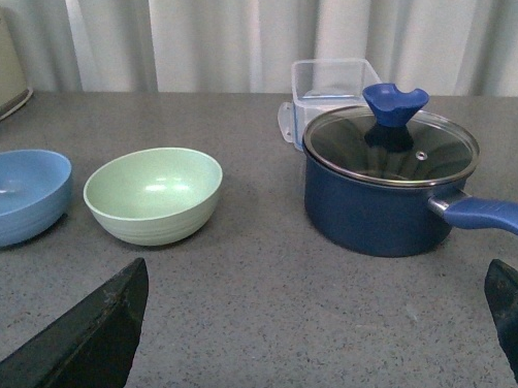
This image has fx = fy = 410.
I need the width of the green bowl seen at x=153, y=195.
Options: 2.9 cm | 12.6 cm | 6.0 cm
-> 12.6 cm
